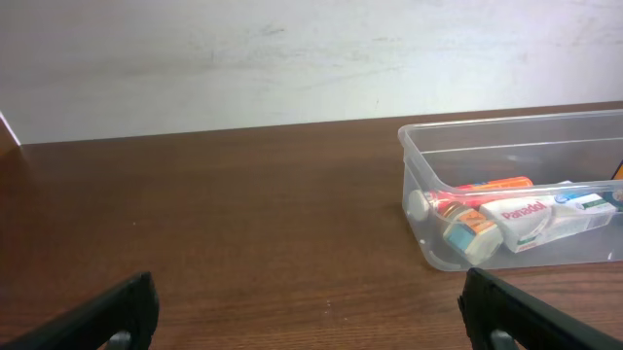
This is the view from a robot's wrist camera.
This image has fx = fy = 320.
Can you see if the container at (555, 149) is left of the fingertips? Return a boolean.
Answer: false
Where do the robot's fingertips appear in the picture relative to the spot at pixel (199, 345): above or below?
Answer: In the picture, the robot's fingertips are above the spot at pixel (199, 345).
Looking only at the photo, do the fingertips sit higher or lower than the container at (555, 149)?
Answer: The fingertips are lower in the photo.
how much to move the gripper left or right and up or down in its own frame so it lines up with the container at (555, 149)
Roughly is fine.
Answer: You'd move 28 centimetres right and 6 centimetres down.
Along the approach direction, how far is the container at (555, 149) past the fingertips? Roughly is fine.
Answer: Around 26 centimetres forward.
